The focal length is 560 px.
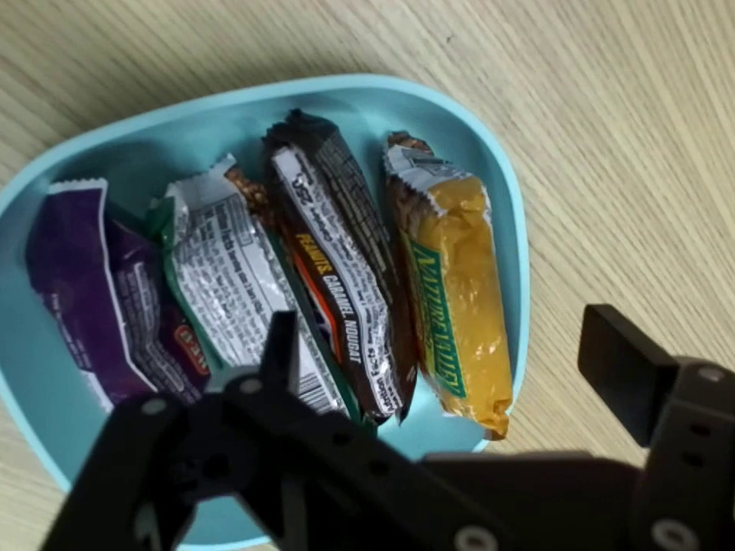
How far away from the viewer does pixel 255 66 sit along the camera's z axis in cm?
17.6

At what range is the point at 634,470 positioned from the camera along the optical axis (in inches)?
3.75

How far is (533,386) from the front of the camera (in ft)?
0.92

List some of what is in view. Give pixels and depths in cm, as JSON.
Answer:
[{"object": "purple bar", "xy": [93, 291], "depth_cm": 16.6}, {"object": "yellow bar", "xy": [465, 283], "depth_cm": 18.8}, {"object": "dark brown bar", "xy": [340, 267], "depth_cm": 18.1}, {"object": "blue tray", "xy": [370, 83], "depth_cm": 17.0}, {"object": "silver-and-green wrapped bar", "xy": [227, 275], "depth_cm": 17.8}]

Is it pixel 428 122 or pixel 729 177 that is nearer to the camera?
pixel 428 122

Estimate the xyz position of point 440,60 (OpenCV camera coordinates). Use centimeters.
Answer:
(2.4, -7.3, 19.1)

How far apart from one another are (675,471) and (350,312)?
11.8 centimetres

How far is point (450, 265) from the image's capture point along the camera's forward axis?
0.18 metres

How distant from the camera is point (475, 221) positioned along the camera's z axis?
0.18 metres

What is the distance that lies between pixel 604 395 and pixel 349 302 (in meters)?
0.08

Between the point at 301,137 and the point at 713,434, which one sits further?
the point at 301,137

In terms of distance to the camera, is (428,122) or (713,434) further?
(428,122)

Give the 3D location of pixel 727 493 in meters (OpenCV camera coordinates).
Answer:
(0.050, 0.030, 0.081)

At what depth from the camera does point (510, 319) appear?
9.20 inches

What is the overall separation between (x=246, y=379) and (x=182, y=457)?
20 mm

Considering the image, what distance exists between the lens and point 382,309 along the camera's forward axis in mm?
193

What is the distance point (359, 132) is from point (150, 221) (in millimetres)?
77

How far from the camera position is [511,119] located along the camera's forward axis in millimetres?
208
